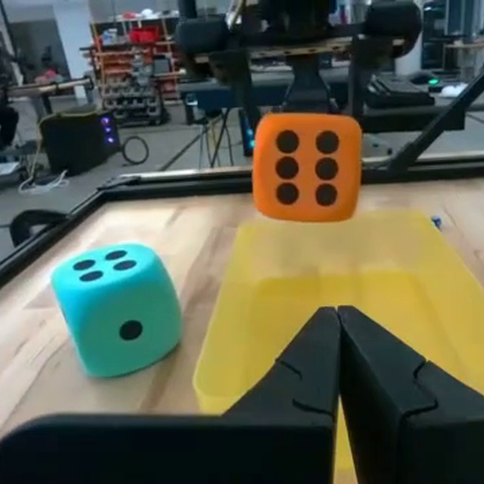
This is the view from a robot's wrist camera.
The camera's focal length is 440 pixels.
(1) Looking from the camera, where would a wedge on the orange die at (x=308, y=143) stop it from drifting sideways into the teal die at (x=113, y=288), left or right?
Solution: left
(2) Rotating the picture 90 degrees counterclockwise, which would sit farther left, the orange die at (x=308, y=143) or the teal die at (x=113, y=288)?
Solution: the orange die
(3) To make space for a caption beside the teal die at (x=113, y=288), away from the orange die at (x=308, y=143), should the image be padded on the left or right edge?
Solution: left
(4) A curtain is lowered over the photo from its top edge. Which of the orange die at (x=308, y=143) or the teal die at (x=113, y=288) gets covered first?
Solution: the orange die
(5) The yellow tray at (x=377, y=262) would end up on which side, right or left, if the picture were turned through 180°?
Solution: left
